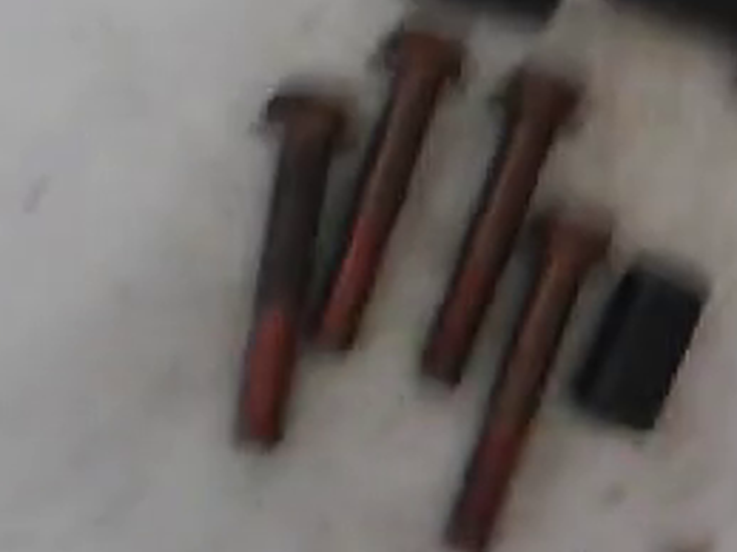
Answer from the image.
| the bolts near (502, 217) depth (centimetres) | 26.3 |
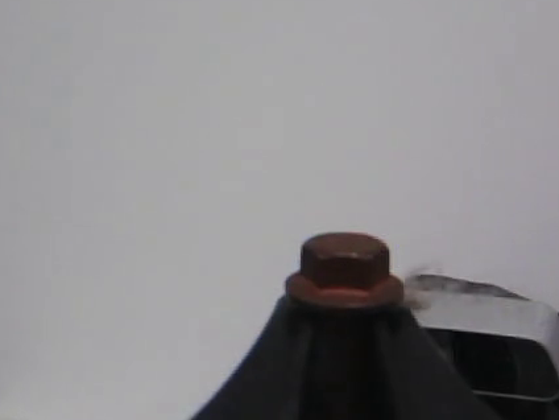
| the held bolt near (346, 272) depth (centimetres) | 10.5 |
